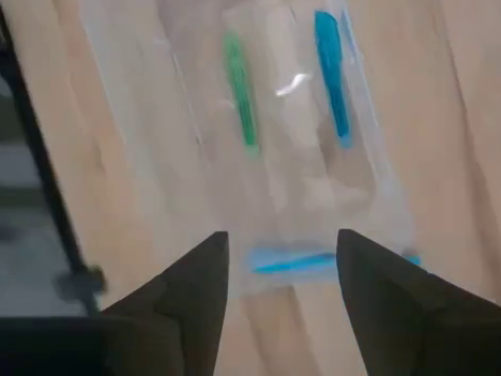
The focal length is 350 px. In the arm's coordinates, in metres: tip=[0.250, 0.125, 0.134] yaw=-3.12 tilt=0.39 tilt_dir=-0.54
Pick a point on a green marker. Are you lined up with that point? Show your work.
Green marker: pixel (240, 87)
Where the gripper would land: (335, 182)
Offset right in the picture ~ -0.071 m
Offset up in the picture ~ 0.068 m
Picture right, in the arm's axes = (cos(yaw), sin(yaw)) = (cos(-3.12), sin(-3.12)) = (-1.000, -0.022)
Picture up, in the arm's axes = (-sin(yaw), cos(yaw)) = (0.022, -1.000)
Move = offset right * picture right + offset up * picture up = -0.071 * (-1.000, -0.022) + 0.068 * (0.022, -1.000) = (0.072, -0.066) m
Goal = tip + move = (0.250, 0.125) + (0.072, -0.066) = (0.322, 0.059) m
Length of the move = sqrt(0.072**2 + (-0.066)**2) = 0.098 m
Lined up (within 0.02 m)? 0.098 >= 0.02, so no
